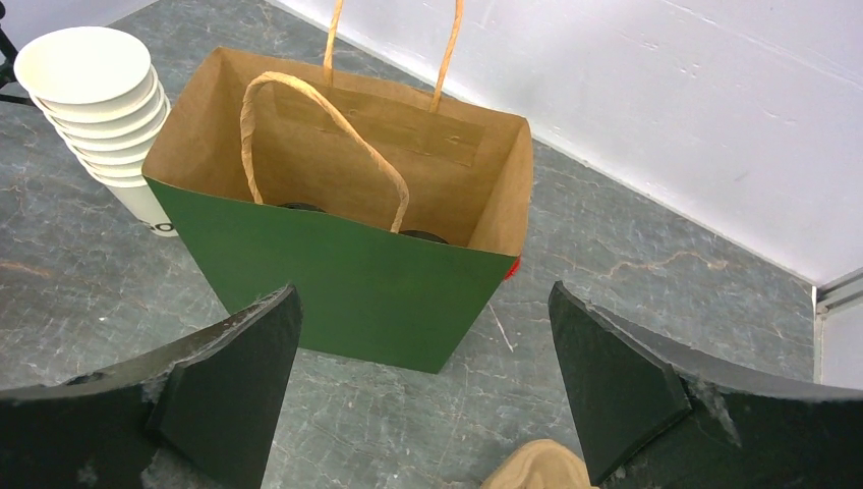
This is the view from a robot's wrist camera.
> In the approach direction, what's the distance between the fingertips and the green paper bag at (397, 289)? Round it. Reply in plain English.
For the fingertips to be even with the green paper bag at (397, 289), the arm must advance 3 in.
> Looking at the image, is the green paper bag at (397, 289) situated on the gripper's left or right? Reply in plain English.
To bring the tool in line with the green paper bag at (397, 289), nudge it left.
